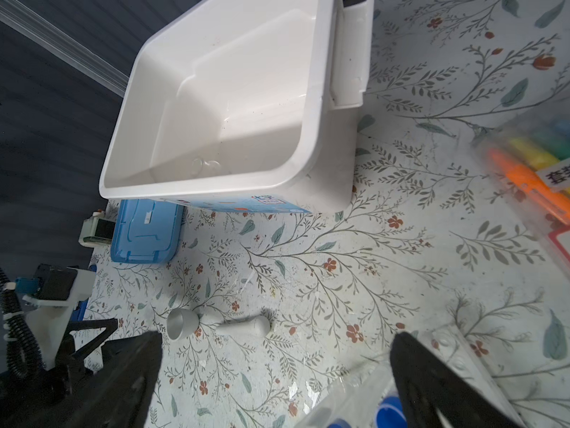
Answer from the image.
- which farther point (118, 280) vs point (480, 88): point (118, 280)
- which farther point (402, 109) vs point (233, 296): point (233, 296)
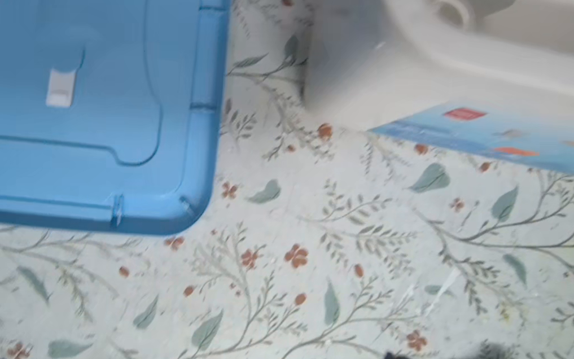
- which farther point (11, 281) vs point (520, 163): point (520, 163)
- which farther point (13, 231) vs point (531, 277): point (531, 277)
